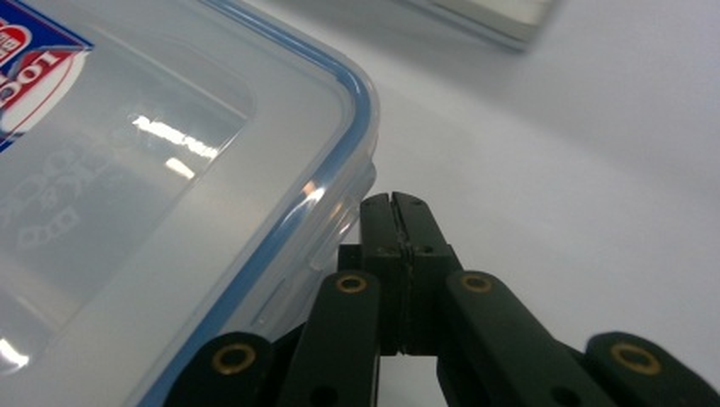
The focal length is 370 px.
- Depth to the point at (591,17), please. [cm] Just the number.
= 19.5
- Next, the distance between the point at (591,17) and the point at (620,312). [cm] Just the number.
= 15.2
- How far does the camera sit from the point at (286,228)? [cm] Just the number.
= 14.8
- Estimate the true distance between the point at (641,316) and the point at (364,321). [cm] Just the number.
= 14.3
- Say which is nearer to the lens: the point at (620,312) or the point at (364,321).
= point at (364,321)
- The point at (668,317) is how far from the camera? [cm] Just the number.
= 14.6
